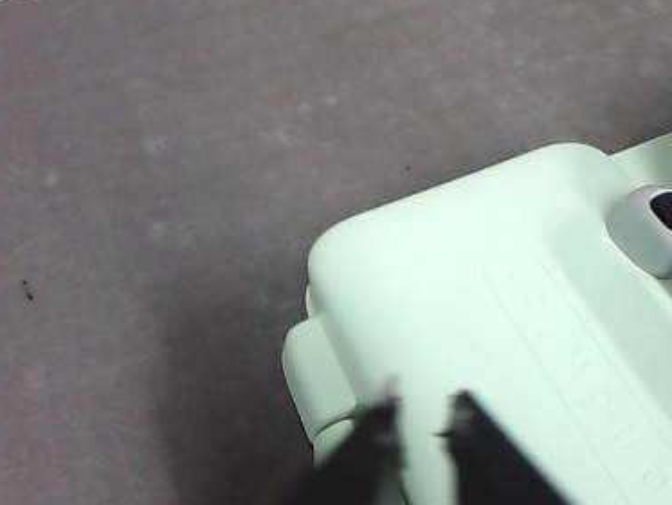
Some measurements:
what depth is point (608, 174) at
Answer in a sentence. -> Point (608, 174) is at a depth of 0.389m.
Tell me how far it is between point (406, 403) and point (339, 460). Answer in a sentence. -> Measured in 3D, the distance from point (406, 403) to point (339, 460) is 0.234m.
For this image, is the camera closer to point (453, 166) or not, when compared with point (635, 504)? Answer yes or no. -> no
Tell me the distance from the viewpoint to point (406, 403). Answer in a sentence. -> The camera sees point (406, 403) at a depth of 0.329m.
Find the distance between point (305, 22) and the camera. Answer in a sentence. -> The distance between the lens and point (305, 22) is 0.617m.
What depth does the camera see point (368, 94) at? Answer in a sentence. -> The camera is separated from point (368, 94) by 0.566m.
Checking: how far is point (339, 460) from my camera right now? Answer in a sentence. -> Measured from the camera, point (339, 460) is 0.099m away.
